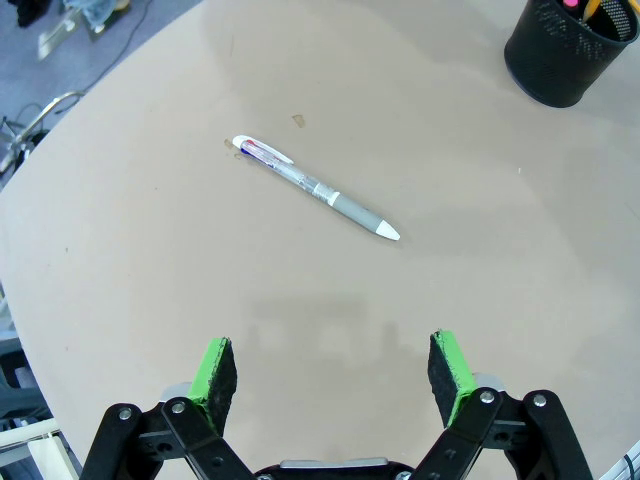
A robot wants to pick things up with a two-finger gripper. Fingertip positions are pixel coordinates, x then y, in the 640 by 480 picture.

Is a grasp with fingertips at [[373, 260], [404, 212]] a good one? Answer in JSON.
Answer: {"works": false, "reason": "off_balance"}

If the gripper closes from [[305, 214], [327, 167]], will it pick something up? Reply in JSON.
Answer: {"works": true}

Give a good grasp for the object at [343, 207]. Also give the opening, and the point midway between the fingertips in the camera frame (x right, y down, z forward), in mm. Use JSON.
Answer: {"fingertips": [[298, 205], [323, 168]], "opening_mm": 32, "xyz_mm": [-6, -41, 254]}

